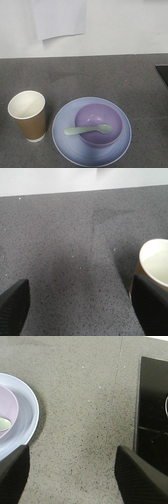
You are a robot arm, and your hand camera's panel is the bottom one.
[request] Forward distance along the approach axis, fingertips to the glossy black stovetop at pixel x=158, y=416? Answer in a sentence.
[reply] Along the gripper's pointing direction, the glossy black stovetop at pixel x=158, y=416 lies ahead of the fingertips by 26.3 cm.
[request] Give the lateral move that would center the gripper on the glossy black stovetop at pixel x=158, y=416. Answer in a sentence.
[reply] The left/right gap between the gripper fingers and the glossy black stovetop at pixel x=158, y=416 measures 19.2 cm to the right.
